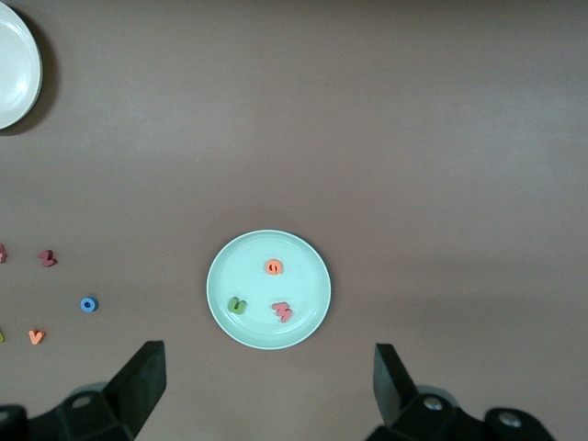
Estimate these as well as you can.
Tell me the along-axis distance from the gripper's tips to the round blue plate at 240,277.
41.4 cm
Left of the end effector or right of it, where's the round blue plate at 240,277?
left
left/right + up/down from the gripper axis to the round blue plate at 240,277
left by 7.7 cm, down by 8.0 cm
